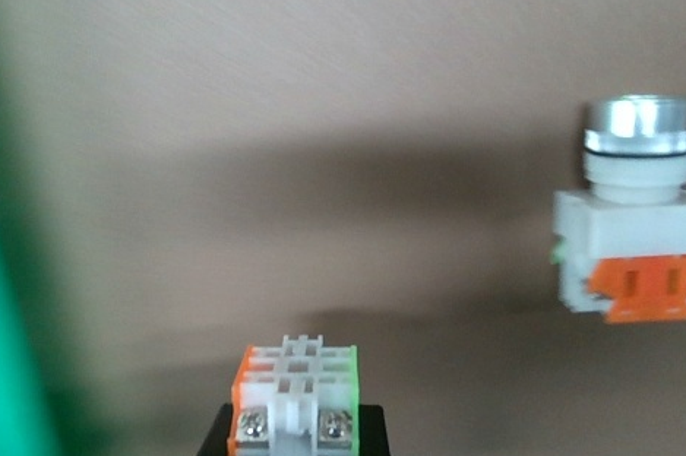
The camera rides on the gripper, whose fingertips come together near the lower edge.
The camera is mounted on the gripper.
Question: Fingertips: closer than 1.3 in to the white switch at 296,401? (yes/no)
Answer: no

